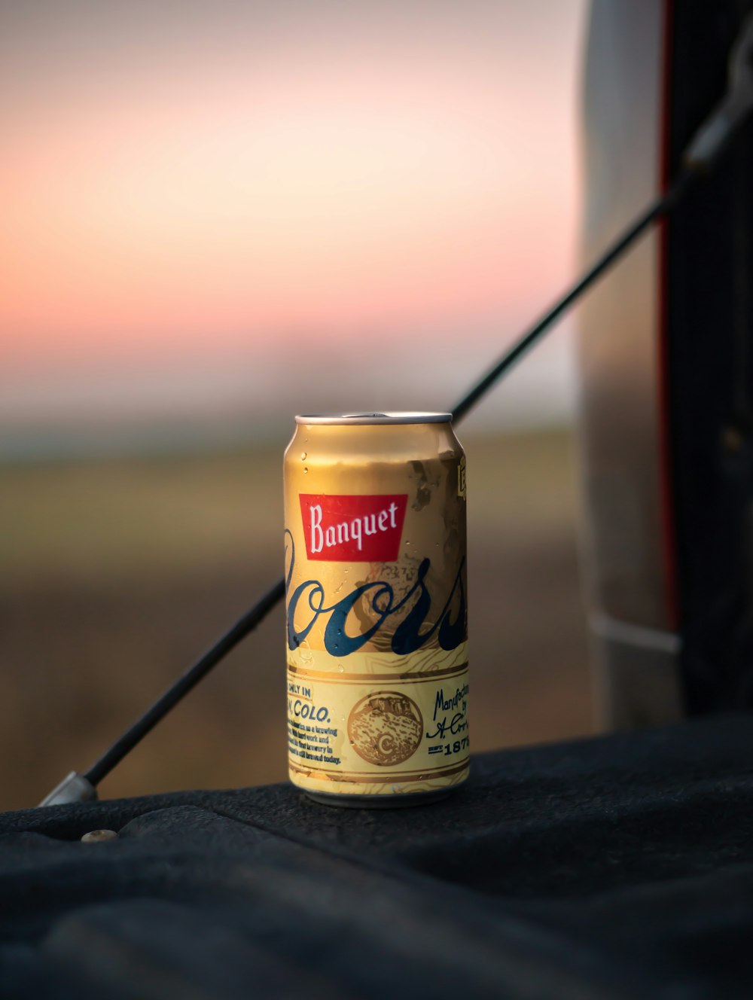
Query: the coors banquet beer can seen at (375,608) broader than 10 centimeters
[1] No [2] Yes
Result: [1]
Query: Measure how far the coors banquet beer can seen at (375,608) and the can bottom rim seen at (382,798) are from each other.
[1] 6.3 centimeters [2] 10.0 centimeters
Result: [1]
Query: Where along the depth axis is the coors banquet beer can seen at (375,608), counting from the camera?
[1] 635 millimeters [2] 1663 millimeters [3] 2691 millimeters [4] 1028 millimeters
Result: [1]
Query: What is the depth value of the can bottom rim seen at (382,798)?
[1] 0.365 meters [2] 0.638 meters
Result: [2]
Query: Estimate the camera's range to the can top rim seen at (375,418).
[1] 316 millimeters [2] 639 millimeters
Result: [2]
